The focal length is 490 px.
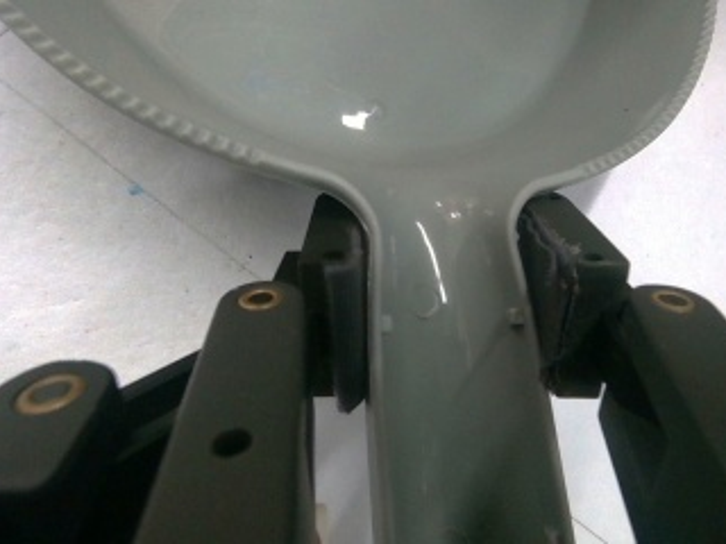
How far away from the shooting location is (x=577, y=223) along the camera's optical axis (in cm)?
8.8

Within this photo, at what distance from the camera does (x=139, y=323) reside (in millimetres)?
111

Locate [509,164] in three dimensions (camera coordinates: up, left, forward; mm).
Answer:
(24, -33, 107)

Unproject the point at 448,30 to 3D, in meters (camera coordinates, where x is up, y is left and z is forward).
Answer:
(0.065, -0.023, 0.131)

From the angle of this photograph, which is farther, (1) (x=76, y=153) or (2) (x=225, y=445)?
(1) (x=76, y=153)

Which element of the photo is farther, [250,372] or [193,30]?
[193,30]

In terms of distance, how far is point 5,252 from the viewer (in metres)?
0.108

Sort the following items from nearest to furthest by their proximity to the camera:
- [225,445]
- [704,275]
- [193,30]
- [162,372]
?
[225,445] → [162,372] → [193,30] → [704,275]

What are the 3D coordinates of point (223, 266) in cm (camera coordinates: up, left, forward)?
(0.1, 3.2, 11.7)

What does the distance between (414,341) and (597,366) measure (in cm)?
3.2

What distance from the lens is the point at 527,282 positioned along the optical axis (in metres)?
0.090

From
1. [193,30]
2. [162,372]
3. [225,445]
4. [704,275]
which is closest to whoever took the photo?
[225,445]

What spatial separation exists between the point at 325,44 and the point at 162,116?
2.08 inches

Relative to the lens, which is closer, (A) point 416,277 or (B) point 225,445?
(B) point 225,445

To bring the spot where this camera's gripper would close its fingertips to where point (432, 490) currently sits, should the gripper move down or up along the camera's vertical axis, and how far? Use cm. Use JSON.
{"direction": "down", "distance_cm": 3.8}

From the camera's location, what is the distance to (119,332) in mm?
110

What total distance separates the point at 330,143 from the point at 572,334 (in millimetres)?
68

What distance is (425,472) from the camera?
0.076m

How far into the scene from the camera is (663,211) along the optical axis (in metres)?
0.145

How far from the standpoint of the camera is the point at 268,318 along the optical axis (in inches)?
2.96

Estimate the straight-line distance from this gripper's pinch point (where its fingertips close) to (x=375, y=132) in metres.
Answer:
0.034

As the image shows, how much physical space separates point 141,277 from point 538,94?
0.363 feet

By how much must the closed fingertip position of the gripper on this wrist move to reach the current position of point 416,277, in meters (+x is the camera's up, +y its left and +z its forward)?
(-0.006, 0.005, -0.018)

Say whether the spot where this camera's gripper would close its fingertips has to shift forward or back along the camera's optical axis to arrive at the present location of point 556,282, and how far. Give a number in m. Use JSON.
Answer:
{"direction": "back", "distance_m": 0.027}

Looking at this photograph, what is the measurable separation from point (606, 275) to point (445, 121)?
66 millimetres

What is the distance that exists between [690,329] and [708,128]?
125mm

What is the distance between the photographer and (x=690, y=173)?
150mm
